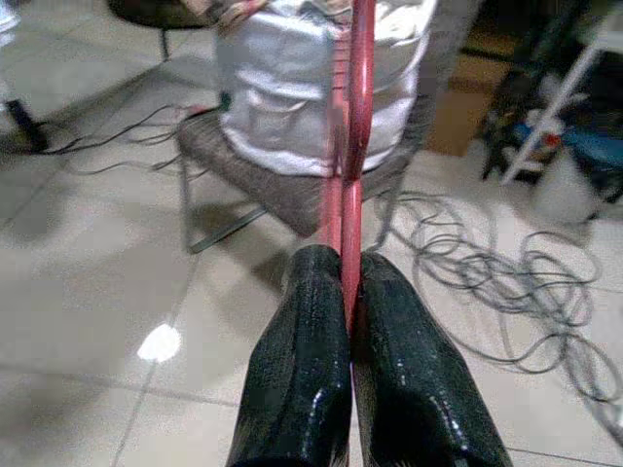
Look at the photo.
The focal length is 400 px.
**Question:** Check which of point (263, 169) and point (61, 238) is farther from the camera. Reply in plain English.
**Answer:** Probably point (61, 238).

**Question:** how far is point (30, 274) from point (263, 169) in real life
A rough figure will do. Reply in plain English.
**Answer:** roughly 668 millimeters

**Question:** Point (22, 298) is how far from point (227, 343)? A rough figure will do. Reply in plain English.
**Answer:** roughly 489 millimeters

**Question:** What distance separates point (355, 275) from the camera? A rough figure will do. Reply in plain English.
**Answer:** I'd estimate 81 millimeters.

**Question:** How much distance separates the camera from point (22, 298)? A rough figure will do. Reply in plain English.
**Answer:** Estimated at 915 millimeters.

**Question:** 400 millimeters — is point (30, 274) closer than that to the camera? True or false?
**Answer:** false

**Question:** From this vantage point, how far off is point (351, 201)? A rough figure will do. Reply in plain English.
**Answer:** It's roughly 86 millimeters from the lens.

